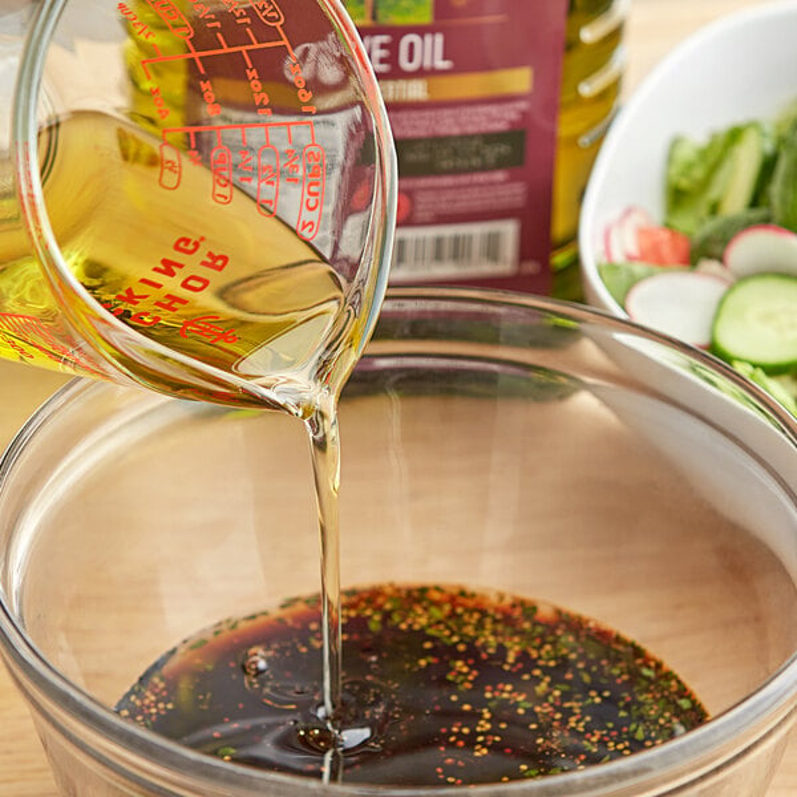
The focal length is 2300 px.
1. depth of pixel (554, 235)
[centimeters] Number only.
72.8
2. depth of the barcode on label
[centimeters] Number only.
71.2
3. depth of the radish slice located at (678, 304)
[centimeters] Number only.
69.6
